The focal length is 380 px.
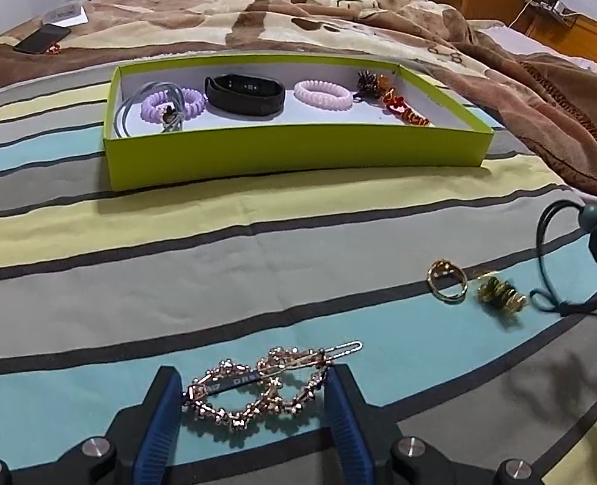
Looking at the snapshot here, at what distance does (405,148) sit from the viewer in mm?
242

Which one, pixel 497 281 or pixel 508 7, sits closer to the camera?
pixel 497 281

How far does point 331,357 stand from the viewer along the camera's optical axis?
13.7 cm

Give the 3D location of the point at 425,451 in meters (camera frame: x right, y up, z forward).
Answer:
(0.031, -0.047, 0.073)

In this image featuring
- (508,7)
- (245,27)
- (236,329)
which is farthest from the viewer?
(508,7)

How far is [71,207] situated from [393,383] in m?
0.183

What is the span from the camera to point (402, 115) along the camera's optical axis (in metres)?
0.317

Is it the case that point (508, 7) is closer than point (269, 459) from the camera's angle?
No

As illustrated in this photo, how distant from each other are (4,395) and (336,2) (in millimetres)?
1434

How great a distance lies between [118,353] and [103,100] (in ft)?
0.852

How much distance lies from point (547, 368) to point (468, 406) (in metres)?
0.058

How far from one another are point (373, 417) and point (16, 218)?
0.667 feet

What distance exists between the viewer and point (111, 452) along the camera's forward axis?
6.5cm

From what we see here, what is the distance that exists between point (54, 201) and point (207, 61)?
18.8 centimetres

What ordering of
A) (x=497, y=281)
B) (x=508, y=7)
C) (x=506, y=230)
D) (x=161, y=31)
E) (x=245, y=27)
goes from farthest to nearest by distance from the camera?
(x=508, y=7)
(x=245, y=27)
(x=161, y=31)
(x=506, y=230)
(x=497, y=281)

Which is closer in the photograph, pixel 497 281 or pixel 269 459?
pixel 269 459

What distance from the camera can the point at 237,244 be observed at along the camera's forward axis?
0.175 meters

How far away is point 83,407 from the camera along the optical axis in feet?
0.350

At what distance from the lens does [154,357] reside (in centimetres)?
12.7

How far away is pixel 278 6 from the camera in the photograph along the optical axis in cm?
94.4

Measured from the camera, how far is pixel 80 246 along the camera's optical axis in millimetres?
160

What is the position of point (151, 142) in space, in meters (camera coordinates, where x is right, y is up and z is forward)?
(-0.074, 0.053, 0.179)

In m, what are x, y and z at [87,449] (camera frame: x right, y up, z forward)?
(-0.046, -0.046, 0.065)
